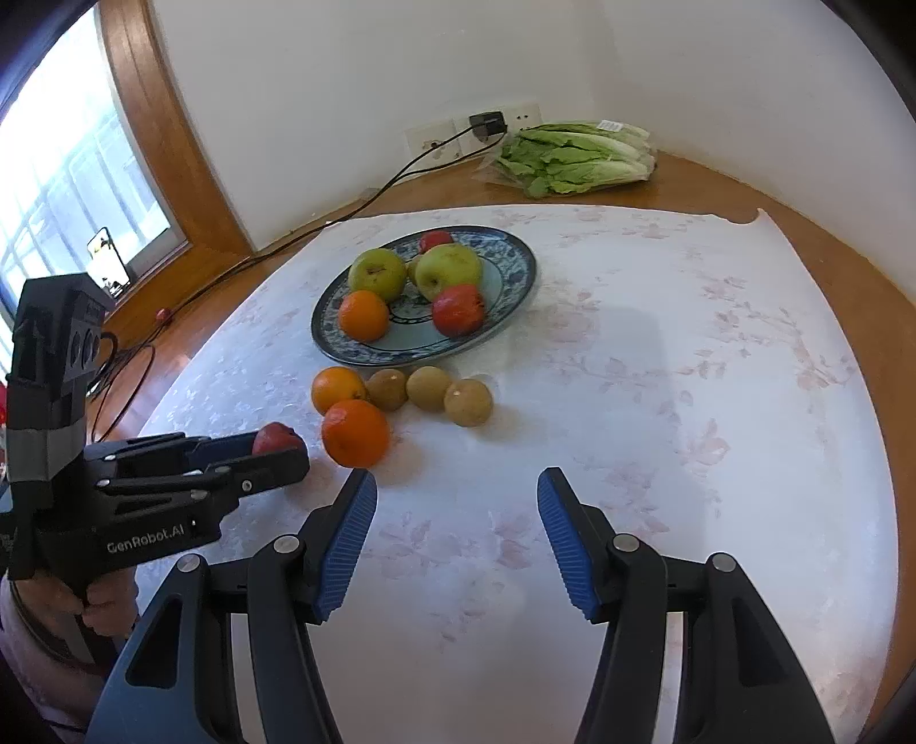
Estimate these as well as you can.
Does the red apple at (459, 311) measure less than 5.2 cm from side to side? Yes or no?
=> Yes
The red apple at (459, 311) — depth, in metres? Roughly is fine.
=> ~0.20 m
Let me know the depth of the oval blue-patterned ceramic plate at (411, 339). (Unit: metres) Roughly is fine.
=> ~0.23 m
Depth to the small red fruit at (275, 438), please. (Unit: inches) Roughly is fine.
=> ~7 in
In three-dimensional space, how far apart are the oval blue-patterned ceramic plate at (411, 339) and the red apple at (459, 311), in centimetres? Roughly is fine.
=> ~5 cm
